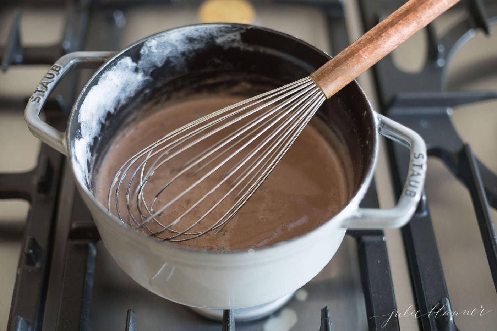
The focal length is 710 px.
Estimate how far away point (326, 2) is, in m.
0.70
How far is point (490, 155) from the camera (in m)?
0.61
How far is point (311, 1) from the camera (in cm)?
69.8
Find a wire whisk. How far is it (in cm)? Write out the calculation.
Location: (212, 163)
Endpoints: (123, 223), (321, 92)
Apparent size = sqrt((321 - 123)^2 + (223 - 92)^2) = 237 px
Real size: about 18.8 cm
Depth = focal length * real size / apparent size = 710 * 18.8 / 237 = 56.3 cm
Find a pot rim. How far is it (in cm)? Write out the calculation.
Location: (266, 249)
Endpoints: (67, 127), (370, 182)
Apparent size = sqrt((370 - 67)^2 + (182 - 127)^2) = 308 px
Real size: about 19.4 cm
Depth = focal length * real size / apparent size = 710 * 19.4 / 308 = 44.7 cm
